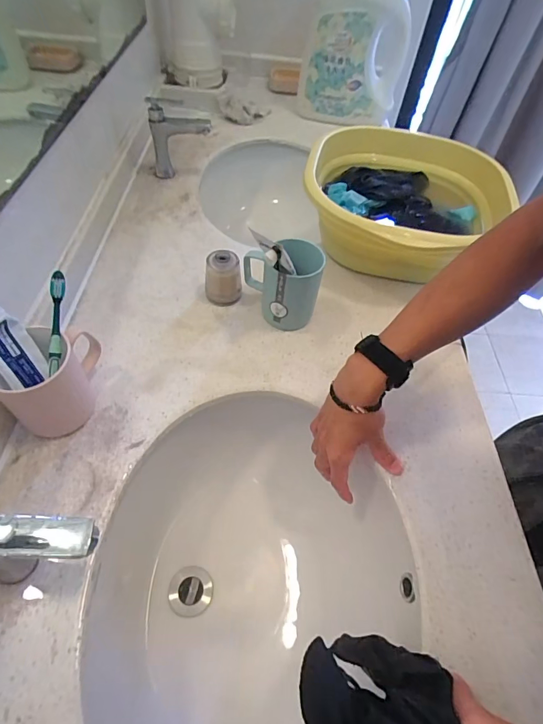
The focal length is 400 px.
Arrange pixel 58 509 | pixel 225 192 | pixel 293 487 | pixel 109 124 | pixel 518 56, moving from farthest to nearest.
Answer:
pixel 518 56
pixel 225 192
pixel 109 124
pixel 293 487
pixel 58 509

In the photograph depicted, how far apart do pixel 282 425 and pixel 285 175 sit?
690 millimetres

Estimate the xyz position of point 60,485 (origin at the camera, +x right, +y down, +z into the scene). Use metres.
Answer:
(-0.228, 0.134, 0.437)

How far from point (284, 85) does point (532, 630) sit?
1311 mm

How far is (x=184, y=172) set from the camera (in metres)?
0.84

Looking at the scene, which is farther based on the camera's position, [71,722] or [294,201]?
[294,201]

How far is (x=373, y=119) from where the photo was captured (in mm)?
1035

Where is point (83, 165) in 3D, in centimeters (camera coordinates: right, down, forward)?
(-31.7, -33.2, 68.1)

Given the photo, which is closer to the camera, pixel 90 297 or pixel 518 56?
pixel 90 297

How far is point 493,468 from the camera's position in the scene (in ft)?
1.59

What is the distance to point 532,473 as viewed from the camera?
1.699 feet

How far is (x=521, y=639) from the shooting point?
0.38 meters

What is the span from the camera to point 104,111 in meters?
0.71

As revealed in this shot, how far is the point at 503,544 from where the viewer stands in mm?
433

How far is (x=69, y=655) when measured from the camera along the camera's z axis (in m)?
0.35

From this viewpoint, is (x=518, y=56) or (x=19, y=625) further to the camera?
(x=518, y=56)

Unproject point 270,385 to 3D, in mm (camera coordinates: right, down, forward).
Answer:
(-1, 31, 534)

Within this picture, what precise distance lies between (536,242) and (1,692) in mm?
589

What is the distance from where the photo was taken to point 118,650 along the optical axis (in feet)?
1.52

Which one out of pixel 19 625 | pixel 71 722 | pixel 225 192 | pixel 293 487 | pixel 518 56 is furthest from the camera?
pixel 518 56

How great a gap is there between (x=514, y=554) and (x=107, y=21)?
1.31m

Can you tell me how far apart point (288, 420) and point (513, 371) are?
4.491 feet

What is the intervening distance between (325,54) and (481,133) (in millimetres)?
606
